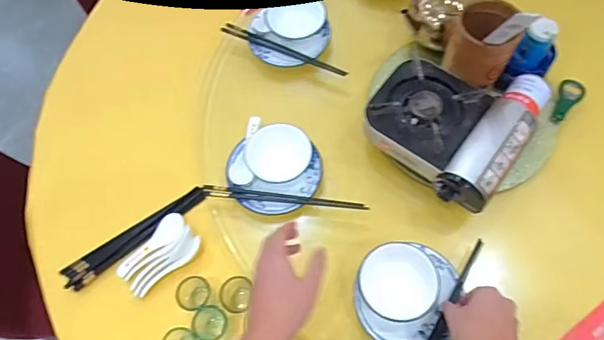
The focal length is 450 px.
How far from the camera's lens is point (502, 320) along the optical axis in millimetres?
515

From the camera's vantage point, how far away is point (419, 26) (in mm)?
814

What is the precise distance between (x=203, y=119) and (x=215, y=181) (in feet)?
0.442

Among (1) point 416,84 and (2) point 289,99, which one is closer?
(1) point 416,84

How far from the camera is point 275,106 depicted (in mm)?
871

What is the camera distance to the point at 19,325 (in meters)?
1.010

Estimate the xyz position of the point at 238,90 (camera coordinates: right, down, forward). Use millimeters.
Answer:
(-127, -160, 892)

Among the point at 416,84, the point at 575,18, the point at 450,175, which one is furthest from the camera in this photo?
the point at 575,18

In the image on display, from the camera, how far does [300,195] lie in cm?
75.0

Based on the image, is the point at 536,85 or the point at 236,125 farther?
the point at 236,125

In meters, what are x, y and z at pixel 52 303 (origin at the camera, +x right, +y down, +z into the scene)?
(-0.411, 0.220, 0.733)

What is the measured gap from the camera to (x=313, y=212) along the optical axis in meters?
0.761

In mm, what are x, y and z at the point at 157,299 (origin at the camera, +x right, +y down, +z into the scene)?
(-235, 212, 726)

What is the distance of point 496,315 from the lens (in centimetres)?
51.9

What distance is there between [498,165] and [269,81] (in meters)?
0.463

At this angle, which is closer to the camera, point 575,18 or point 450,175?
point 450,175

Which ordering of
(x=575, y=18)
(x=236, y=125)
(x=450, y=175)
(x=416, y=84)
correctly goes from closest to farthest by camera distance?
1. (x=450, y=175)
2. (x=416, y=84)
3. (x=236, y=125)
4. (x=575, y=18)

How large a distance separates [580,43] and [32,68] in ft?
7.044

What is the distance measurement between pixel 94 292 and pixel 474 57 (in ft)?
2.400

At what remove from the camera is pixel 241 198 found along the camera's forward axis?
29.38 inches

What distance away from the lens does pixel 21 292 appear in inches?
40.42

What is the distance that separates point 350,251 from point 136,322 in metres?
0.360

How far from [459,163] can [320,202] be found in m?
0.226
